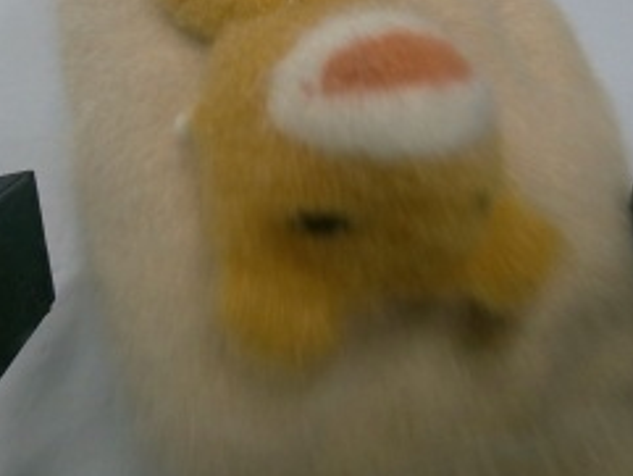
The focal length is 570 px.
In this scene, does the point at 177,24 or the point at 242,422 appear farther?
the point at 177,24

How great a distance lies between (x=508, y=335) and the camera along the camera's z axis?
0.295 ft

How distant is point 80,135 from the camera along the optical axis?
0.101 m

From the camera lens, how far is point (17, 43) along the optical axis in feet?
0.405

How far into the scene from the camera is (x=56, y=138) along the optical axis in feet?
0.373

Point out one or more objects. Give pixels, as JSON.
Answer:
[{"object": "glove", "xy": [355, 235]}]

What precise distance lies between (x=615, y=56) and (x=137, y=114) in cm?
11.4

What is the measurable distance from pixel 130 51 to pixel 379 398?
0.075 metres

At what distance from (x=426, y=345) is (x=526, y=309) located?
1.7cm

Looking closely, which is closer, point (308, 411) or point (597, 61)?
point (308, 411)

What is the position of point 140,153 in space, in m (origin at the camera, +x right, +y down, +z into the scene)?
(-0.030, -0.015, 0.097)

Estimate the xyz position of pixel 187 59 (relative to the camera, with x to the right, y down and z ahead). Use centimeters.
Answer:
(-2.4, -3.3, 10.2)

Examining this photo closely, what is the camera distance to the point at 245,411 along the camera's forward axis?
8.4cm

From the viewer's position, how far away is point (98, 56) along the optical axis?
10.4 centimetres

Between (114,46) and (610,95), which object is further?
(610,95)

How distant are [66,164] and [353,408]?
68mm

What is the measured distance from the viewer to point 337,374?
8.6cm

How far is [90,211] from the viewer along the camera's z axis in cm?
9.7
